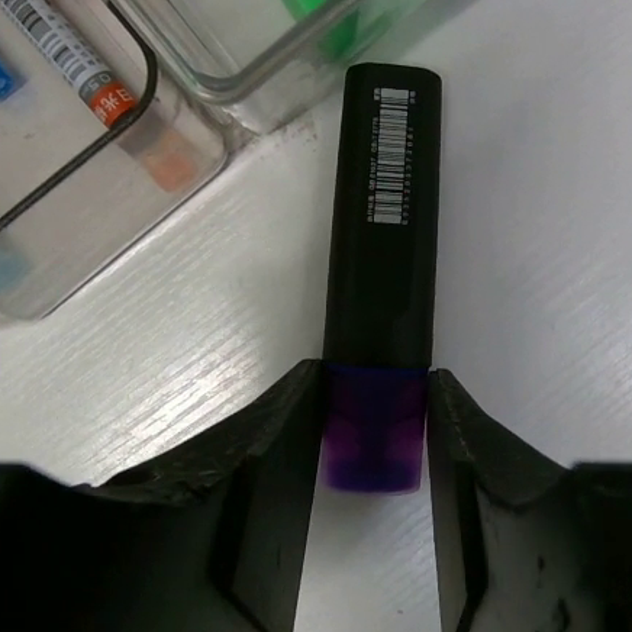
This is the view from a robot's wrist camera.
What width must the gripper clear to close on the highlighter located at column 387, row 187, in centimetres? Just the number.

2.5

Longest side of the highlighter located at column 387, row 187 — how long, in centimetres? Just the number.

10.3

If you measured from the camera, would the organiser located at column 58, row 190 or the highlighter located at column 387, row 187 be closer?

organiser

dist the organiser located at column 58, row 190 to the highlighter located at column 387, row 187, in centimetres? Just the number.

7.0

